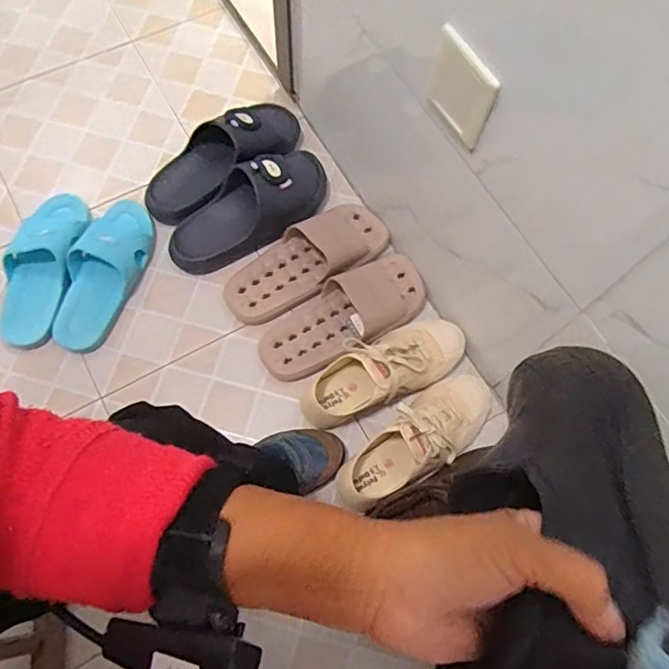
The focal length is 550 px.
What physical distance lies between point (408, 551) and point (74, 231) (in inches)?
31.73

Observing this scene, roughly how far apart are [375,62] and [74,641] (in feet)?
3.16

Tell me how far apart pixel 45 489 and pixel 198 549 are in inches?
3.08

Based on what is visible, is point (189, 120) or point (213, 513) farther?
point (189, 120)

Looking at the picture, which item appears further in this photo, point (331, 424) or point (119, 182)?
point (119, 182)

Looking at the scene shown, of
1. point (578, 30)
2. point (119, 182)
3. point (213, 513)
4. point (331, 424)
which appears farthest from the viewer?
point (119, 182)

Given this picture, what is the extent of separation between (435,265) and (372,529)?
662mm

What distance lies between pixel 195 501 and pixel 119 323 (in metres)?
0.65

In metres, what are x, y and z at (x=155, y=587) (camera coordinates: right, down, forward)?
(-0.083, 0.117, 0.253)

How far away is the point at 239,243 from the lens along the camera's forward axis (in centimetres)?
85.3

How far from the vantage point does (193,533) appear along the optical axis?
0.814 ft

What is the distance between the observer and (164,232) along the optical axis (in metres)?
0.88

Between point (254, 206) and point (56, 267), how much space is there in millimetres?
317

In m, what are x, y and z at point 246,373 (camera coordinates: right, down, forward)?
(-0.129, 0.057, 0.809)

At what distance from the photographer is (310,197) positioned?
0.87 m

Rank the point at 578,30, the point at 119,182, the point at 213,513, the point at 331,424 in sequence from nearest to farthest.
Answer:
the point at 213,513 → the point at 578,30 → the point at 331,424 → the point at 119,182

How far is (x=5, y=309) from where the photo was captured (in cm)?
85.3

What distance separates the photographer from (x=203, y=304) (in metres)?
0.85

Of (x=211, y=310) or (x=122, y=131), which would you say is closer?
(x=211, y=310)

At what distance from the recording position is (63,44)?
3.354 ft

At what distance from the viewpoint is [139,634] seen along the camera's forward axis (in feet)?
0.84

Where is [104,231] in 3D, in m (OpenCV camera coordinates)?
(-0.358, -0.160, 0.857)

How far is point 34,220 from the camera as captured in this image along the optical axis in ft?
2.86
